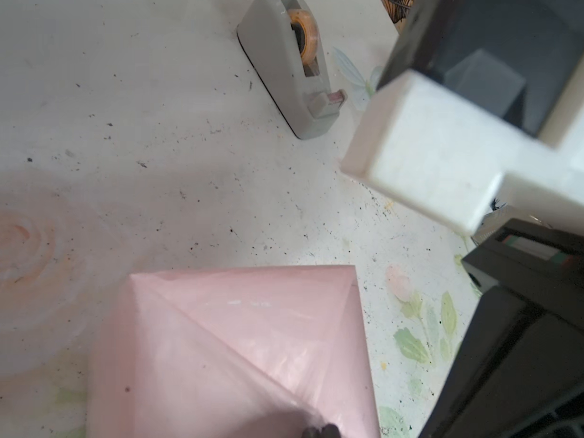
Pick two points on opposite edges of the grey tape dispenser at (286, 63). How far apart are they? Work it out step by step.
Real size ≈ 6.5 cm
Edge pixels: (260, 78), (321, 44)
Size in the image = sqrt((321 - 260)^2 + (78 - 44)^2) = 70 px
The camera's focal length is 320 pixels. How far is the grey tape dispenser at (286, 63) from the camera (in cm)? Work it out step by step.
Distance = focal length * real size / size in the image = 320 * 6.5 / 70 = 29.7 cm
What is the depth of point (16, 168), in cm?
18.2
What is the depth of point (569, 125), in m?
0.06
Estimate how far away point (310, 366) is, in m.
0.10
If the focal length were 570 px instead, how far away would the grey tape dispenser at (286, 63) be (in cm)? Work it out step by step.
Distance = focal length * real size / size in the image = 570 * 6.5 / 70 = 52.9 cm
